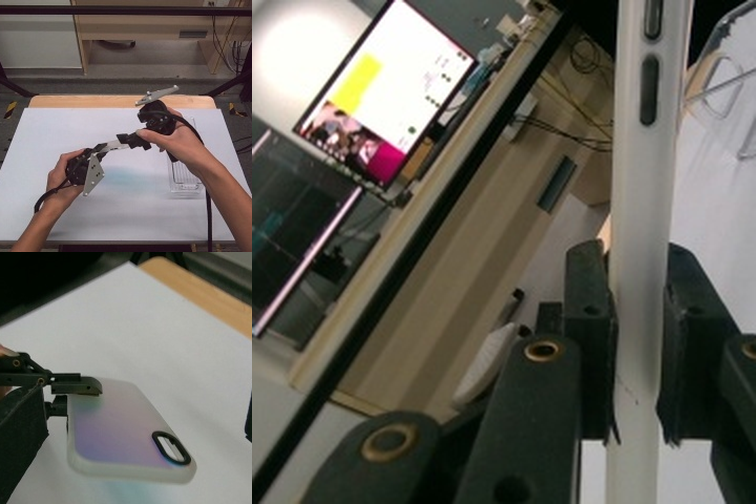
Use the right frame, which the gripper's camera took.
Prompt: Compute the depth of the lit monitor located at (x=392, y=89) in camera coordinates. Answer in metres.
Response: About 1.749 metres.

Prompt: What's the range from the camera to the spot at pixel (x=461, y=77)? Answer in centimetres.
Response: The spot at pixel (x=461, y=77) sits about 180.0 centimetres away.

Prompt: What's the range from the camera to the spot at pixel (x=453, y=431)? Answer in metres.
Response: About 0.066 metres.

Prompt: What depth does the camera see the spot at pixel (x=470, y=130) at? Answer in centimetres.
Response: 145.1 centimetres from the camera.

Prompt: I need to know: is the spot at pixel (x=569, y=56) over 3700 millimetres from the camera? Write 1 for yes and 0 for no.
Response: 0

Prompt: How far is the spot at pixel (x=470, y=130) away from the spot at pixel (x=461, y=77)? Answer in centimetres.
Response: approx 45.8 centimetres

